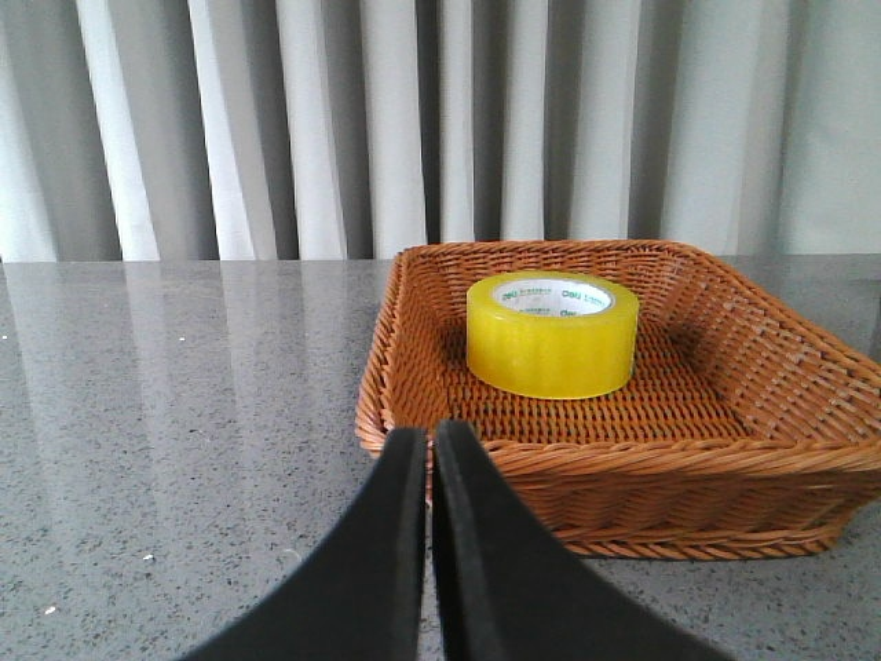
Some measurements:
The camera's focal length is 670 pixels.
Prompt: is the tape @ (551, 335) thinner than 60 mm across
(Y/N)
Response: N

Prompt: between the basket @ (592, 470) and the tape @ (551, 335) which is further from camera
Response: The tape

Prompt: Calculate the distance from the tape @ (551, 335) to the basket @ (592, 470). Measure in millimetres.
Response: 149 mm

